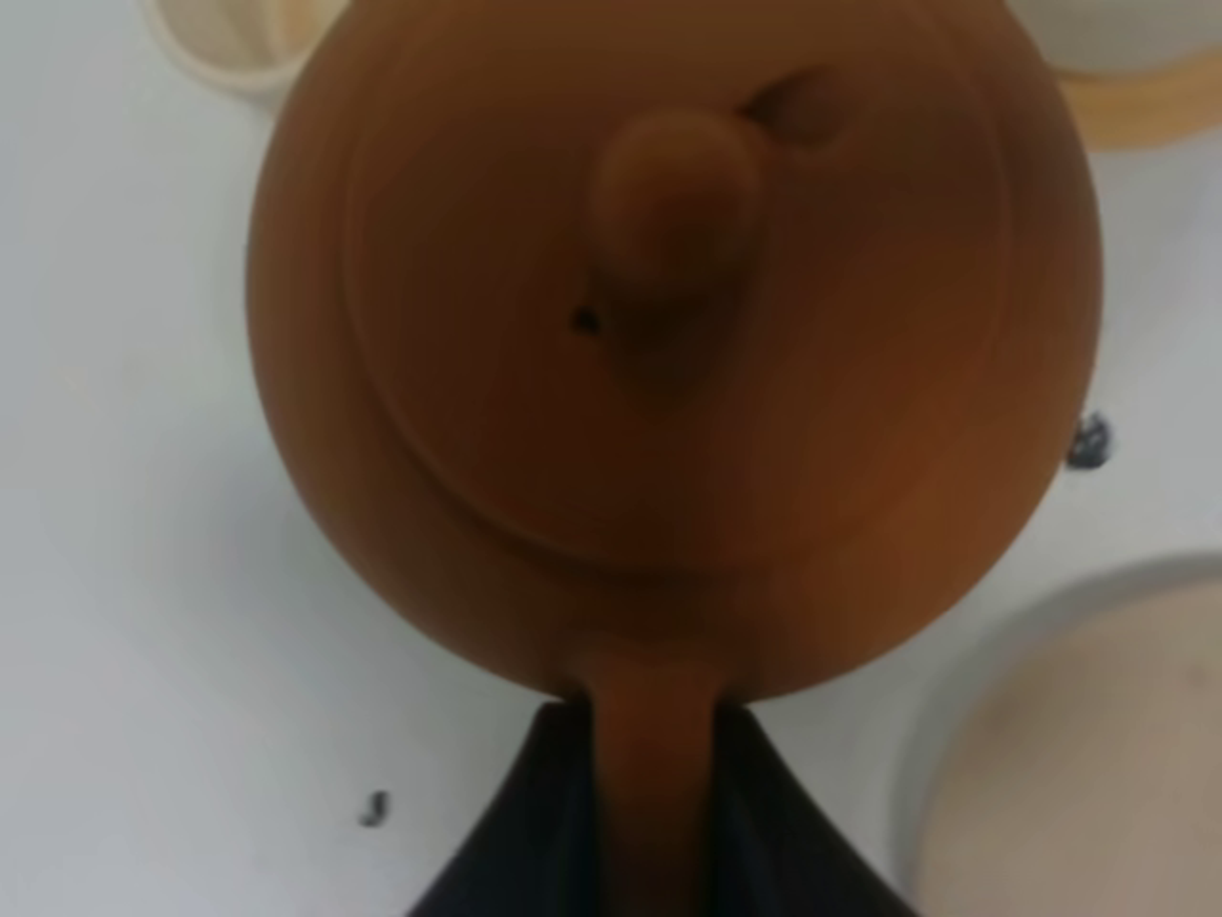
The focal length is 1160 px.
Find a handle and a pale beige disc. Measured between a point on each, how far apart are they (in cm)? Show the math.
Handle: at (1159, 106), depth ≈ 19.3 cm
Pale beige disc: at (1075, 807), depth ≈ 19.9 cm
Offset across the image ≈ 11.8 cm
Depth offset = 19.9 - 19.3 = 0.6 cm
Distance = sqrt(offset across the image^2 + depth offset^2) = sqrt(11.8^2 + 0.6^2) = 11.8 cm
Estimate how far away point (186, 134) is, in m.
0.31
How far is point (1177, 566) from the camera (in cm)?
19.5
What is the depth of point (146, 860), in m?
0.32
